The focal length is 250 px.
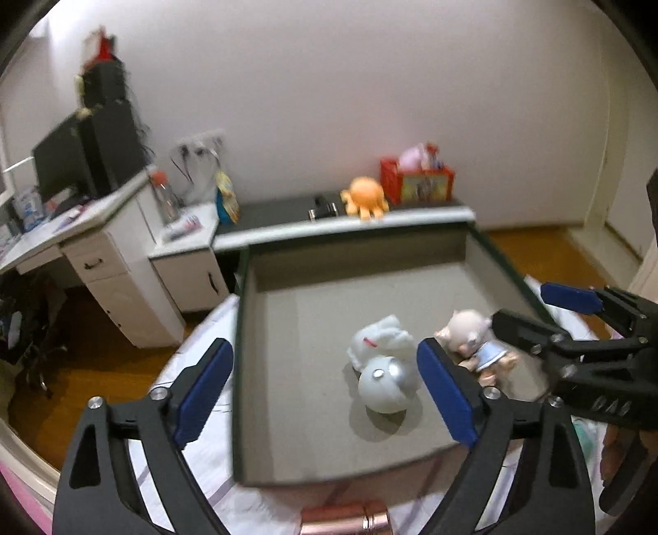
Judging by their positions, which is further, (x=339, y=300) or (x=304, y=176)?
(x=304, y=176)

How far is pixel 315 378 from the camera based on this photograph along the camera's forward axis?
20.3cm

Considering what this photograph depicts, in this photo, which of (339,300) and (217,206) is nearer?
(339,300)

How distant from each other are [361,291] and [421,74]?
1.213m

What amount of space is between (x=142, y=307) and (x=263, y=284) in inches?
34.64

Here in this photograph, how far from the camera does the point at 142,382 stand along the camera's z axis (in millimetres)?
875

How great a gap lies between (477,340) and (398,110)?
1.189m

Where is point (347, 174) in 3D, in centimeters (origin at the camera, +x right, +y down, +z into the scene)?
(12.2, -47.7, 118.6)

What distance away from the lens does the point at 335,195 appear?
3.825ft

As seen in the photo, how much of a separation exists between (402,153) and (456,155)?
0.355 metres

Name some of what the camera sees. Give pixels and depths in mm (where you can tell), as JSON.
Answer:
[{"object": "doll", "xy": [473, 342], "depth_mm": 174}, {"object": "rose-gold cylinder", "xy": [346, 521]}, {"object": "silver ball", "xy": [385, 371], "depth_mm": 154}, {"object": "grey tray", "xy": [288, 371], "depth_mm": 210}, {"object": "white desk", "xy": [82, 247]}]

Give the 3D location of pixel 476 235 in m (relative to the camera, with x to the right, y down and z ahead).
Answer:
(0.187, -0.043, 0.267)

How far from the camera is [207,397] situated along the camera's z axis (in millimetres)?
78

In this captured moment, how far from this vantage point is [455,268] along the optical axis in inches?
11.74

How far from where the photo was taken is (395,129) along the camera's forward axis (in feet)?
3.480

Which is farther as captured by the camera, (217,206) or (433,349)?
(217,206)

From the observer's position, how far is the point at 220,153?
1.011 metres

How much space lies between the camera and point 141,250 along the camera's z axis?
2.692ft
